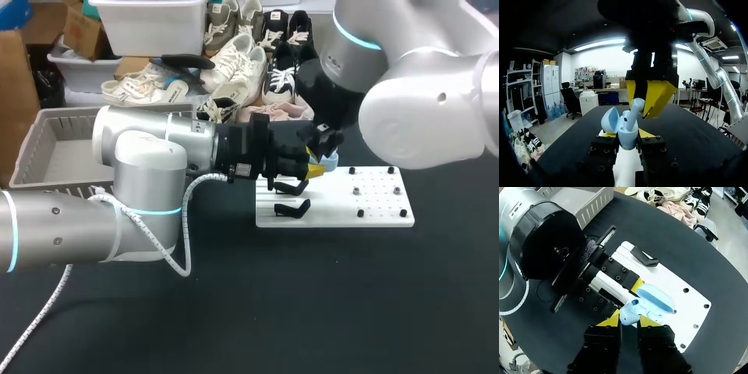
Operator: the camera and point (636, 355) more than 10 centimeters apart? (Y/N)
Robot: Y.
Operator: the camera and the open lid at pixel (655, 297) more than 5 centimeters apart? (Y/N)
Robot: Y.
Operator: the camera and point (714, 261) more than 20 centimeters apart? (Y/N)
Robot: Y.
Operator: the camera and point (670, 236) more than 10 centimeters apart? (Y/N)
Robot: Y.
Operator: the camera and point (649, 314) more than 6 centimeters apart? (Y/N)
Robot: Y.
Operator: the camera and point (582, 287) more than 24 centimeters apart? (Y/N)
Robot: N.
